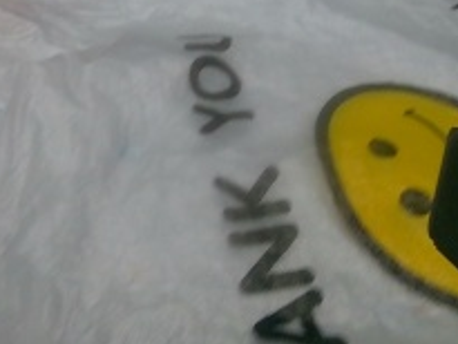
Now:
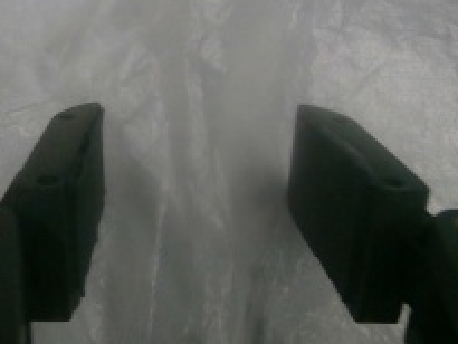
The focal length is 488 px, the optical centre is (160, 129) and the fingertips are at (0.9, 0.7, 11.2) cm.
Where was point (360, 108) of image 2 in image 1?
[119, 234]
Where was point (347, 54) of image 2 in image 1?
[108, 203]
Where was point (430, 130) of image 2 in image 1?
[162, 238]
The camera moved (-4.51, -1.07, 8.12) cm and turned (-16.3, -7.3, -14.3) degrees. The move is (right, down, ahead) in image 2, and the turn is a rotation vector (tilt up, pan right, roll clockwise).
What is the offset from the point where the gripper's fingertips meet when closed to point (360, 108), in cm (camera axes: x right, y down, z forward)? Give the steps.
Same point in image 1: (119, 234)
Lens distortion: small
With the camera's turn undone = (119, 234) rotated by (16.3, 7.3, 14.3) degrees = (174, 89)
Parallax in x = 174 - 360 = -186 px
Pixels from centre = 174 - 160 = 14 px
Depth = (focal length * move right - pixels from centre * move ahead) / parallax = (488 * (-4.51) - 14 * 8.12) / (-186) = (-2200.88 - 113.68) / (-186) = -2314.56 / (-186) = 12.4 cm
Right of the camera = (x - centre x) * depth / focal length = (360 - 160) * 12.4 / 488 = 5.1 cm
Down from the camera = (y - centre y) * depth / focal length = (108 - 129) * 12.4 / 488 = -0.5 cm
From the fingertips = (right, down, depth) - fingertips = (5.1, -0.5, 12.4) - (0.9, 0.7, 11.2) = (4.2, -1.2, 1.2) cm
Between the fingers? maybe
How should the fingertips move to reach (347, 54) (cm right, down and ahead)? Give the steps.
Same point in image 1: (108, 203)
Lens distortion: small
With the camera's turn undone = (108, 203) rotated by (16.3, 7.3, 14.3) degrees = (171, 57)
Parallax in x = 171 - 347 = -176 px
Pixels from centre = 171 - 160 = 11 px
Depth = (focal length * move right - pixels from centre * move ahead) / parallax = (488 * (-4.51) - 11 * 8.12) / (-176) = (-2200.88 - 89.32) / (-176) = -2290.2 / (-176) = 13.0 cm
Right of the camera = (x - centre x) * depth / focal length = (347 - 160) * 13.0 / 488 = 5.0 cm
Down from the camera = (y - centre y) * depth / focal length = (54 - 129) * 13.0 / 488 = -2.0 cm
From the fingertips = (right, down, depth) - fingertips = (5.0, -2.0, 13.0) - (0.9, 0.7, 11.2) = (4.1, -2.7, 1.8) cm
Between the fingers? no
